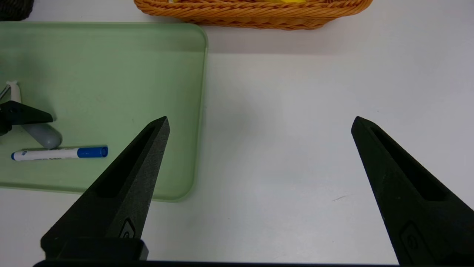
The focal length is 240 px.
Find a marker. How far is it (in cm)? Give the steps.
Location: (79, 152)
Opposite edges: (11, 156), (107, 151)
Apparent span = √((107 - 11)² + (156 - 151)²) = 96 px
Real span ≈ 14.3 cm
Distance from the camera = focal length · real span / apparent span = 240 · 14.3 / 96 = 35.8 cm
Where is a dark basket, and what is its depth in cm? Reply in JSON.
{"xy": [15, 13], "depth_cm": 39.7}
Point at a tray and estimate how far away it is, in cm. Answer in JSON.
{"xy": [111, 75], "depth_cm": 38.1}
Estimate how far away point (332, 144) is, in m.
0.338
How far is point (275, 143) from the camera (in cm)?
34.5
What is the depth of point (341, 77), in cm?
35.2
